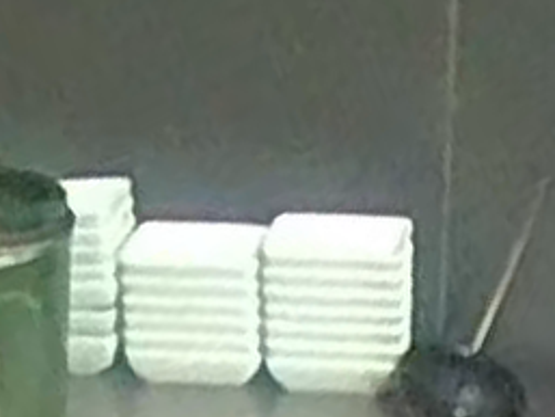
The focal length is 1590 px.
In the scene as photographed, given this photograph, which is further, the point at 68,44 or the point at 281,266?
the point at 68,44

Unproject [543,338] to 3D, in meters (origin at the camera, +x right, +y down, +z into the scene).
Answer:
(0.153, 0.075, 0.924)

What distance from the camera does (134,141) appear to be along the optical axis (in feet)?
3.059

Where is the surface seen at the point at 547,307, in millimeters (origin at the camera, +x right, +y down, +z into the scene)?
(156, 57, 923)

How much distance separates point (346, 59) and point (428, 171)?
7.8cm

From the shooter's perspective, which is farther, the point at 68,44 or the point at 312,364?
the point at 68,44

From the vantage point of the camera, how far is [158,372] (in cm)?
90.0

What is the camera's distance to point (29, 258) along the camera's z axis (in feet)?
2.502

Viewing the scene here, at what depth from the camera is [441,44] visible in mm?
877

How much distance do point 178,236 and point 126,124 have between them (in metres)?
0.076

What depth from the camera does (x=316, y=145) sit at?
898 millimetres

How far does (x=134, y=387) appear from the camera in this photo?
90.1cm

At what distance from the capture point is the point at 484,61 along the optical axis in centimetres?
88.5

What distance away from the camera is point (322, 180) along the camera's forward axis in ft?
2.927

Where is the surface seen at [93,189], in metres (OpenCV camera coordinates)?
(-0.104, -0.011, 0.906)

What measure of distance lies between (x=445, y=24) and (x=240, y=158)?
143 mm

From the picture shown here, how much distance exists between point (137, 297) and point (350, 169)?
139mm

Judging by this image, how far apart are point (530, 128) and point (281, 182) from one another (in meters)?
0.144

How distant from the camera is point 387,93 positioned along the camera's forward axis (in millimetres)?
890

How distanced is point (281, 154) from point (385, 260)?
89 millimetres
